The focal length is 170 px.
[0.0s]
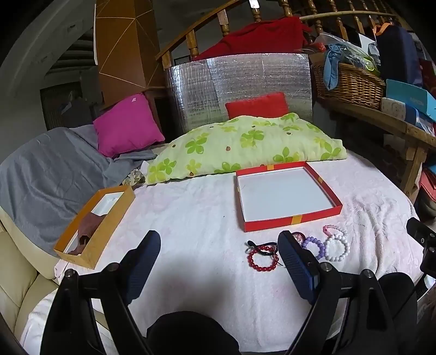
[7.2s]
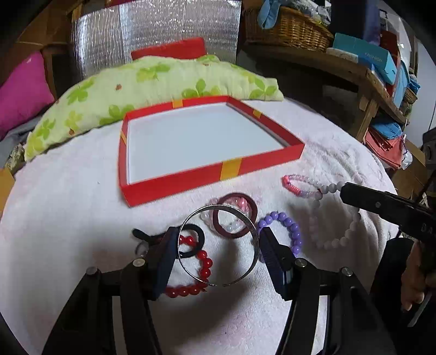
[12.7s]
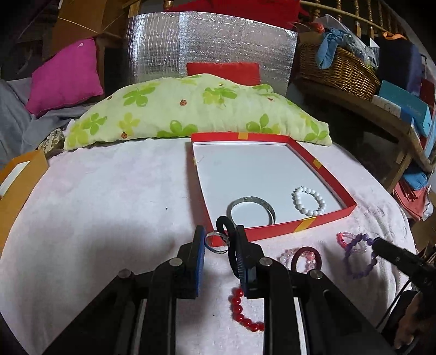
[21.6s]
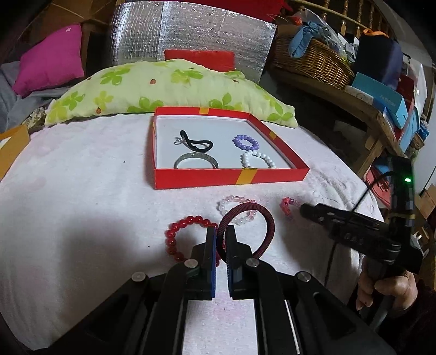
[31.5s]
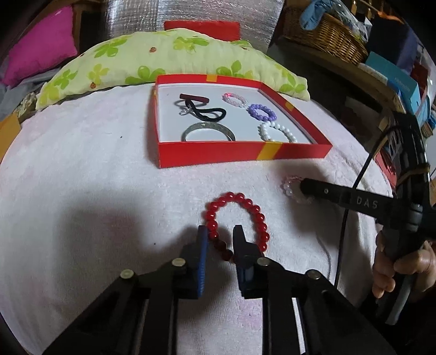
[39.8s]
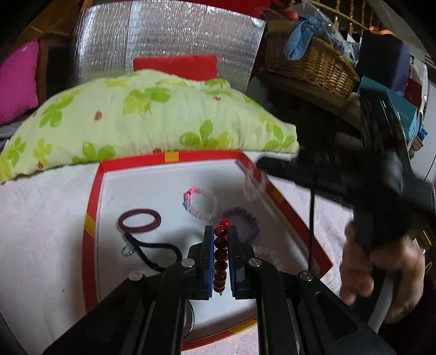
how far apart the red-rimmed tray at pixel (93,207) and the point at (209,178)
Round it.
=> Approximately 19 cm.
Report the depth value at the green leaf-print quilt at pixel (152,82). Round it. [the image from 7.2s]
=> Approximately 35 cm.
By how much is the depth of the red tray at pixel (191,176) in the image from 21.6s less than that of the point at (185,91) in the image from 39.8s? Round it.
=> 13 cm.
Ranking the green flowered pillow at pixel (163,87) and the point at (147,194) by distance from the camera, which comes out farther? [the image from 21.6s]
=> The green flowered pillow at pixel (163,87).
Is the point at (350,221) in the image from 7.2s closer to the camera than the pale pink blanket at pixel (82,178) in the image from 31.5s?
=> No.
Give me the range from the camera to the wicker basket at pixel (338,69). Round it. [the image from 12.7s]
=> Approximately 46 cm.
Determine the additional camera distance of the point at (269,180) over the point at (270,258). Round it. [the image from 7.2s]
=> Approximately 12 cm.
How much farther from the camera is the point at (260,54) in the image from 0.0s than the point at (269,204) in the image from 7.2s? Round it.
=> 64 cm.
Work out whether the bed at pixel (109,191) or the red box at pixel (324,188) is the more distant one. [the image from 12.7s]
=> The red box.
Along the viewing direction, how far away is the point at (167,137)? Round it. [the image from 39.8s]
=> Approximately 30 cm.
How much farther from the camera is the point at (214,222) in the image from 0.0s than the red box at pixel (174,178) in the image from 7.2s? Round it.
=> 26 cm.
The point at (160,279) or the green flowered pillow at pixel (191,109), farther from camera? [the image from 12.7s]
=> The green flowered pillow at pixel (191,109).
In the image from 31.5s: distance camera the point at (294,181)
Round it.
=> Approximately 19 cm.
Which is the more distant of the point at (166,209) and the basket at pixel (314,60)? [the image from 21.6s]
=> The basket at pixel (314,60).
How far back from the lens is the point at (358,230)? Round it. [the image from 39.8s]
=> Approximately 9 cm.
